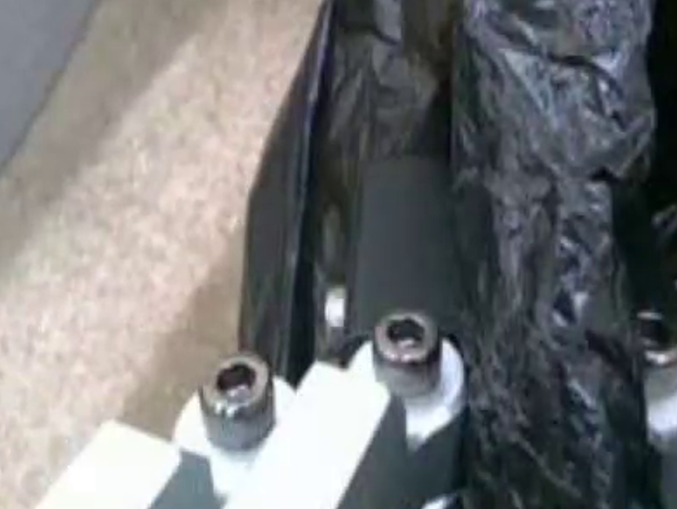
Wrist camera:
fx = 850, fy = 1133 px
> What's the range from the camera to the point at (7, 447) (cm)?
45.7 centimetres
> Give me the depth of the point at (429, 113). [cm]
12.3 centimetres
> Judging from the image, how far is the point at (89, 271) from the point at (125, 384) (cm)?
6.9 centimetres
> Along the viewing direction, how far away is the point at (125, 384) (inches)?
18.6 inches
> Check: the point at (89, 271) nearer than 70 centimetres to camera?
yes
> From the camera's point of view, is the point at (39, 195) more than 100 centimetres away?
no
